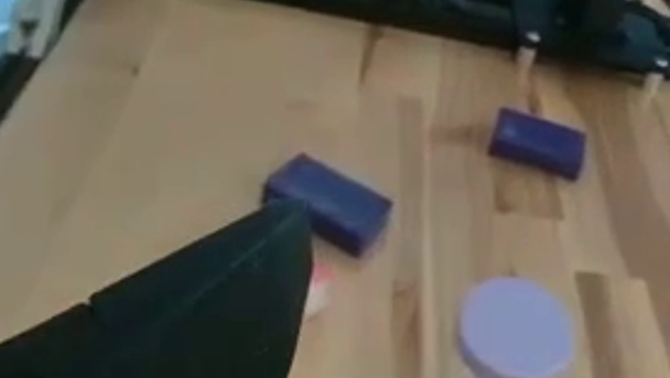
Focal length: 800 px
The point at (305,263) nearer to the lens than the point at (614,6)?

Yes

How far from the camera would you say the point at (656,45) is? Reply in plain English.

Approximately 60.1 centimetres.

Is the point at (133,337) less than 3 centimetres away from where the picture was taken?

No

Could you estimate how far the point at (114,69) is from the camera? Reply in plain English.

It's 51.6 centimetres away.

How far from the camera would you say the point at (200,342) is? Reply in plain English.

Maybe 8.2 centimetres.

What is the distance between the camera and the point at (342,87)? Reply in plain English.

About 53.8 centimetres.

